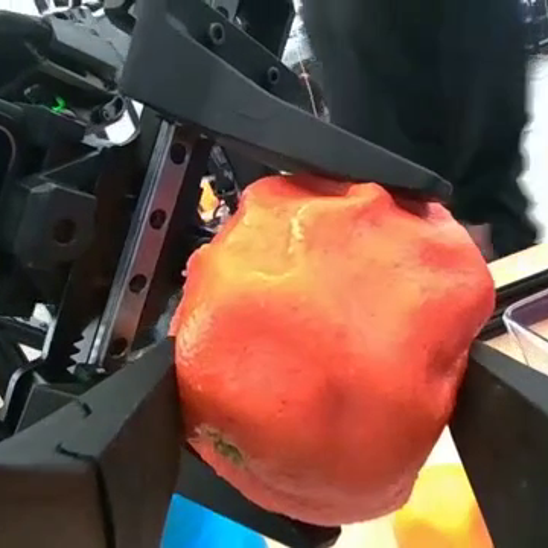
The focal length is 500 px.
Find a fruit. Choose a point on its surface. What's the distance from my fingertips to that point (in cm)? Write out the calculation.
Where the fingertips would meet: at (319, 355), depth ≈ 10.9 cm
Fruit: at (337, 306), depth ≈ 8.2 cm
Ahead = object depth - fingertip depth = 8.2 - 10.9 = -2.7 cm
Right of the fingertips ≈ 0.0 cm
Down from the fingertips ≈ -1.3 cm
Distance = √(ahead² + right² + down²) = √((-2.7)² + 0.0² + (-1.3)²) = 3.0 cm
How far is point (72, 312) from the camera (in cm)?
13.8
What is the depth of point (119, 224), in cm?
13.8
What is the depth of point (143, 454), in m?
0.08
